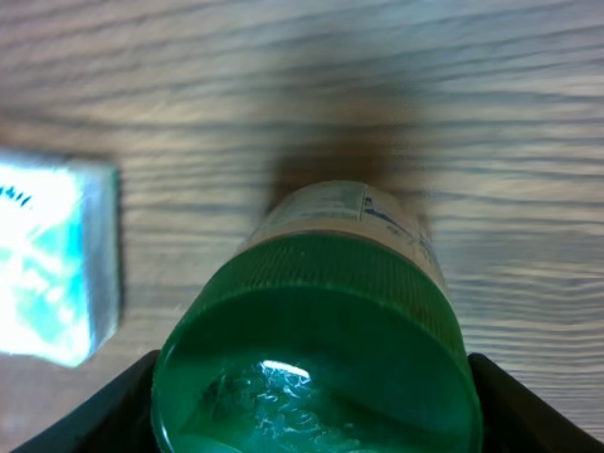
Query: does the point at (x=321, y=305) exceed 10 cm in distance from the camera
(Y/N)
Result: N
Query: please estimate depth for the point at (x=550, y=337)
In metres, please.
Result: 0.154 m or so.
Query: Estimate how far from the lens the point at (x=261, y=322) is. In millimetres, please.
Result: 66 mm, roughly.
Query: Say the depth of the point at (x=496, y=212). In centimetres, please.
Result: About 14.2 cm from the camera.
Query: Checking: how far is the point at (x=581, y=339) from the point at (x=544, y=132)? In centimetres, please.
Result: Straight line: 8.4 cm.
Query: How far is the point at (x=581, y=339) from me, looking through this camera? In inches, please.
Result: Maybe 6.0 in.
